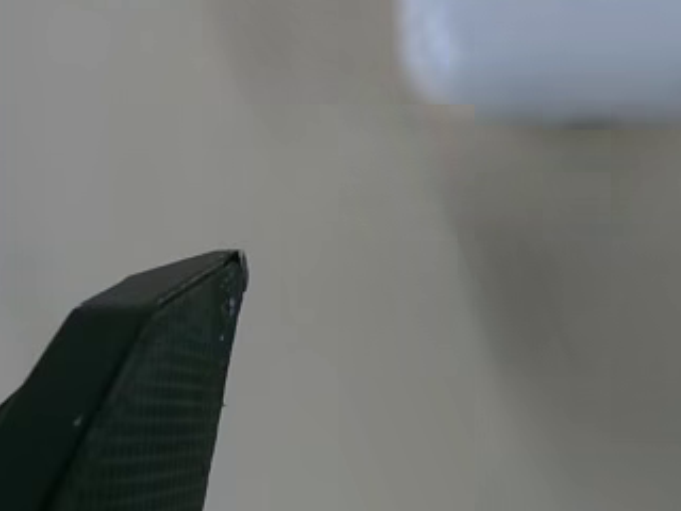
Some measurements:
Tell me the distance between the spot at (177, 501) and the spot at (524, 26).
A: 4.4 cm B: 3.1 cm C: 6.3 cm
C

Estimate how far from the lens the spot at (201, 373) is.
A: 37.6 cm B: 9.0 cm C: 18.4 cm
B

What distance is the spot at (473, 84) from the camera at?
A: 35.9 cm B: 15.3 cm C: 23.4 cm D: 9.9 cm
D

Distance of the spot at (177, 501) from the lens?
A: 12.5 cm B: 8.3 cm C: 5.5 cm
B

